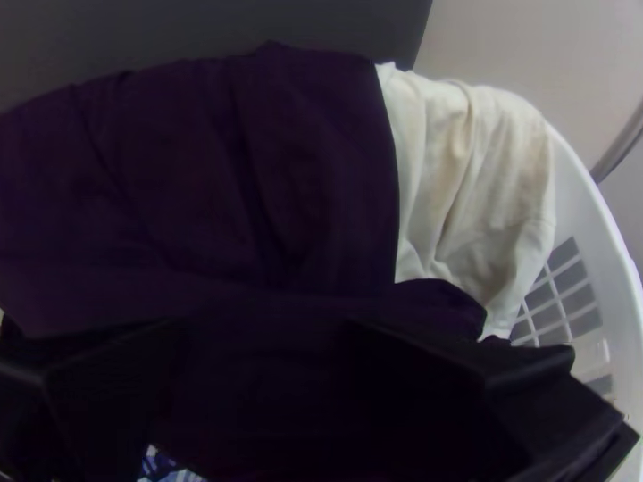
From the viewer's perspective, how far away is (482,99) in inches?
7.27

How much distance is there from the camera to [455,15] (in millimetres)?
492

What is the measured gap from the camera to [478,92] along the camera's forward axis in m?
0.188

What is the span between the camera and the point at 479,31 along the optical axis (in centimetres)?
46.4

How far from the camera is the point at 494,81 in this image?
1.611ft

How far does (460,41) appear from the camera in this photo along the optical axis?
1.705 feet
